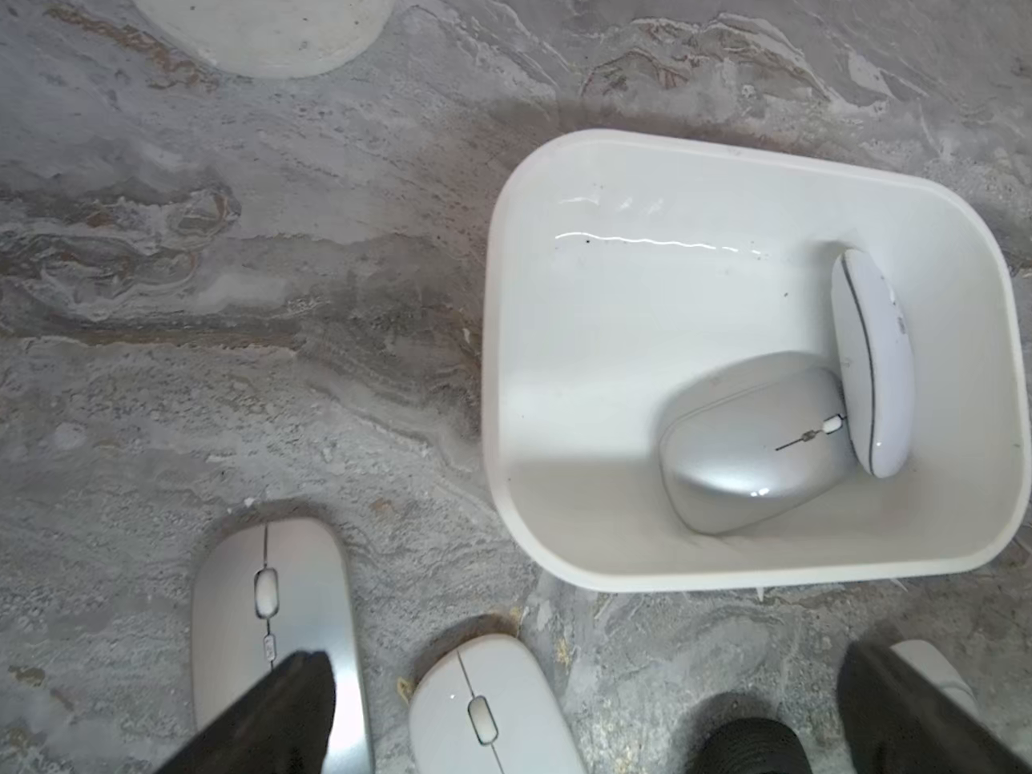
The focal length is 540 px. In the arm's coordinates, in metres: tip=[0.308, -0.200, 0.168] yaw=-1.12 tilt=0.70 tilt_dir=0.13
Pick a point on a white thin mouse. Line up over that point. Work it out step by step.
White thin mouse: at (871, 359)
Going straight down, the gripper lands at: (500, 546)
Gap right in the image: about 0.180 m
Gap up in the image: about 0.082 m
Image right, in the arm's axes = (cos(yaw), sin(yaw)) = (cos(-1.12), sin(-1.12)) = (0.436, -0.900)
Image up, in the arm's axes = (-sin(yaw), cos(yaw)) = (0.900, 0.436)
Move = gap right * image right + gap up * image up = 0.180 * (0.436, -0.900) + 0.082 * (0.900, 0.436) = (0.152, -0.126) m
New position = tip + move = (0.308, -0.200) + (0.152, -0.126) = (0.460, -0.326) m
Length of the move = sqrt(0.152^2 + (-0.126)^2) = 0.197 m
Already lined up (within 0.02 m)? 0.197 >= 0.02, so no
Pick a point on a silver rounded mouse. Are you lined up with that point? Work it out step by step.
Silver rounded mouse: at (751, 443)
Going straight down, the gripper lands at: (500, 546)
Gap right in the image: about 0.116 m
Gap up in the image: about 0.043 m
Image right, in the arm's axes = (cos(yaw), sin(yaw)) = (cos(-1.12), sin(-1.12)) = (0.436, -0.900)
Image up, in the arm's axes = (-sin(yaw), cos(yaw)) = (0.900, 0.436)
Move = gap right * image right + gap up * image up = 0.116 * (0.436, -0.900) + 0.043 * (0.900, 0.436) = (0.089, -0.086) m
New position = tip + move = (0.308, -0.200) + (0.089, -0.086) = (0.397, -0.286) m
Length of the move = sqrt(0.089^2 + (-0.086)^2) = 0.124 m
Lined up (within 0.02 m)? 0.124 >= 0.02, so no
